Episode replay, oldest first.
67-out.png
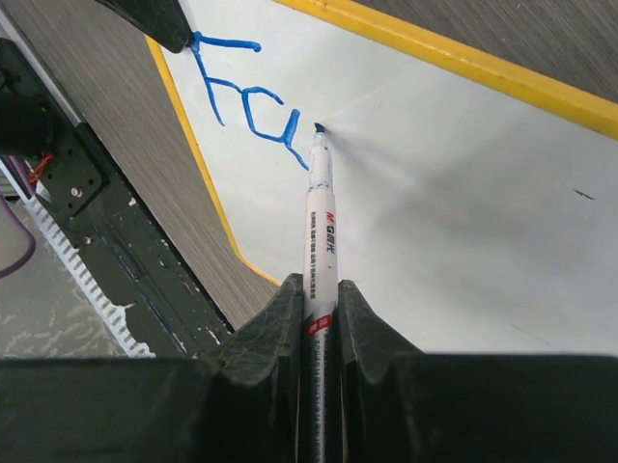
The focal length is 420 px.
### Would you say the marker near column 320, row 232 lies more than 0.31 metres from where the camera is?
No.

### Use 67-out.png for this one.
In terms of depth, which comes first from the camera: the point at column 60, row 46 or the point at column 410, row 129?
The point at column 410, row 129.

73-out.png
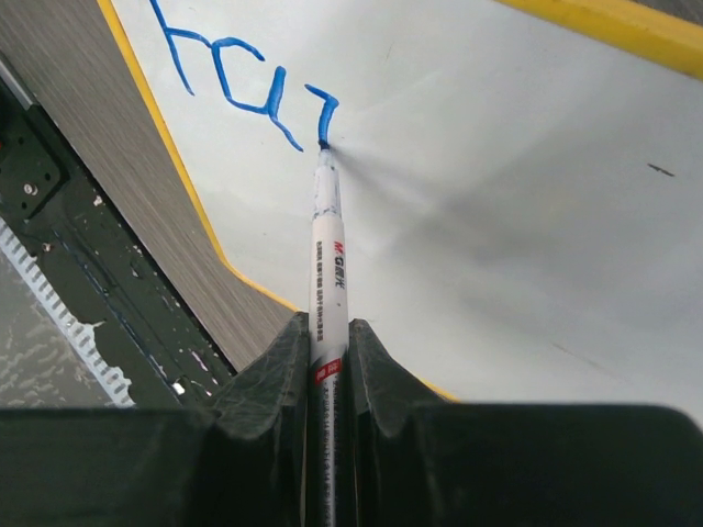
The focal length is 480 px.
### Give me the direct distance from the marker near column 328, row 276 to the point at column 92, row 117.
0.361 metres.

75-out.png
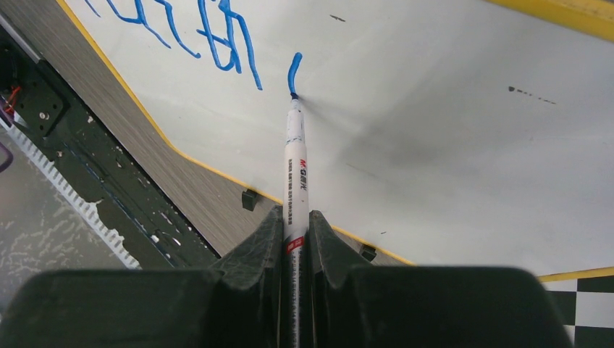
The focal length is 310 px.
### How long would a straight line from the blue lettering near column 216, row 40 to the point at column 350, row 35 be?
0.074 metres.

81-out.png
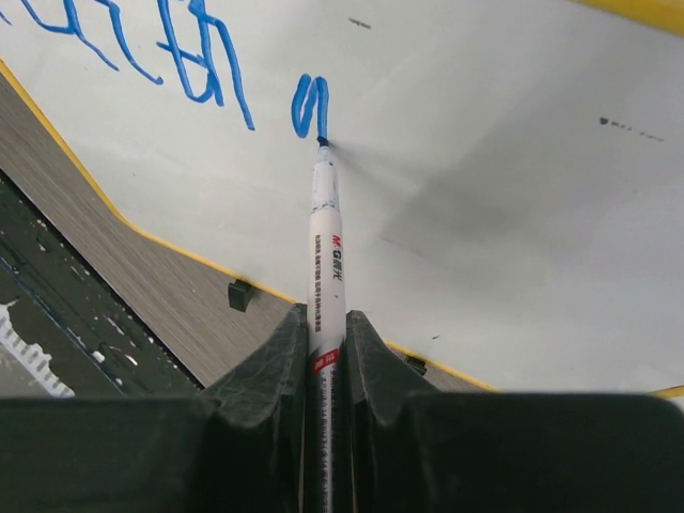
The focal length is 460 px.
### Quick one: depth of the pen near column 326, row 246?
0.128 metres.

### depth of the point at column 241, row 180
0.217 metres.

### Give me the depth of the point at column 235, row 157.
0.200 metres.

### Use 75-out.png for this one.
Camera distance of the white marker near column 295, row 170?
0.130 metres.

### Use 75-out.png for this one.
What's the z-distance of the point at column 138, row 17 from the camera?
0.165 metres.

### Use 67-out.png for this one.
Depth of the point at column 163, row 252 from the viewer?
0.436 metres.

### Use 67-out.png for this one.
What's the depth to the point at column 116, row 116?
0.436 metres.

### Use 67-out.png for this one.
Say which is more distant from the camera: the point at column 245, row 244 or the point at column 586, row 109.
The point at column 245, row 244.

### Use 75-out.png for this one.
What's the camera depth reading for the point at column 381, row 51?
0.117 metres.

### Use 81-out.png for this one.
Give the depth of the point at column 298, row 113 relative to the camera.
0.158 metres.

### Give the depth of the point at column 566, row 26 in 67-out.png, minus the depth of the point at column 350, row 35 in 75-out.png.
0.173 metres.

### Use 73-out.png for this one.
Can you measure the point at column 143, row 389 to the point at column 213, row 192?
0.264 metres.

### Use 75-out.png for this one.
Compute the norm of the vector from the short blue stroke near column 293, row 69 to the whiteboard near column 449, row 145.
0.080 metres.

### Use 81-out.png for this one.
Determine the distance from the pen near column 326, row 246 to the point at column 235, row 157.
0.093 metres.

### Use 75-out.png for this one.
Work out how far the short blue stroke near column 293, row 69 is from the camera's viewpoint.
0.147 metres.

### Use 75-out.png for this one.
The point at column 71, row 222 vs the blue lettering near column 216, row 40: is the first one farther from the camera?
Yes.

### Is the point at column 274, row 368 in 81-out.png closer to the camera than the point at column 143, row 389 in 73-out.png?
Yes.

